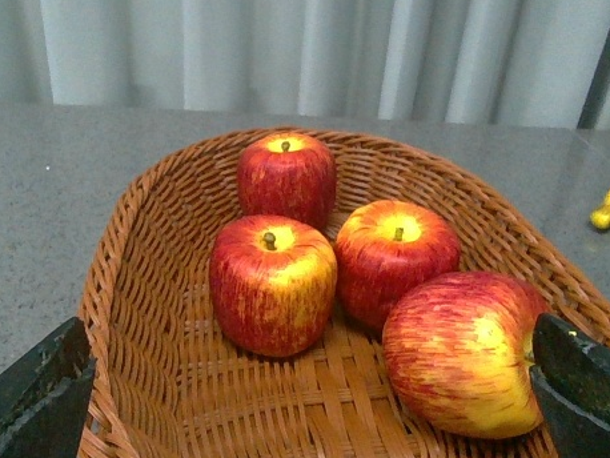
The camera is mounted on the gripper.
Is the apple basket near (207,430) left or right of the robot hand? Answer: Left
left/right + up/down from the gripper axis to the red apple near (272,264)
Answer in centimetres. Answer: Right 0.1 centimetres / down 8.4 centimetres
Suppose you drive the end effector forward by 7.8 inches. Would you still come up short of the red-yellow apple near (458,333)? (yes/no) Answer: No
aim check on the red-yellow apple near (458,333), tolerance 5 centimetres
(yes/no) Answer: No
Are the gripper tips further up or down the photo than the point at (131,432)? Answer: Up
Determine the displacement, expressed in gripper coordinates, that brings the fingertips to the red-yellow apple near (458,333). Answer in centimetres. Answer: Right 7.5 centimetres / down 8.1 centimetres / forward 8.5 centimetres
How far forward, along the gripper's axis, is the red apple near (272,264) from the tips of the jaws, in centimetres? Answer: 13.7 centimetres
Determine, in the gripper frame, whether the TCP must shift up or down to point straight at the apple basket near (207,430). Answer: Down
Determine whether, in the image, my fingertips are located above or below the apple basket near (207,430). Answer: Above
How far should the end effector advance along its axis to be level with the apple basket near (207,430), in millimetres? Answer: 85 millimetres
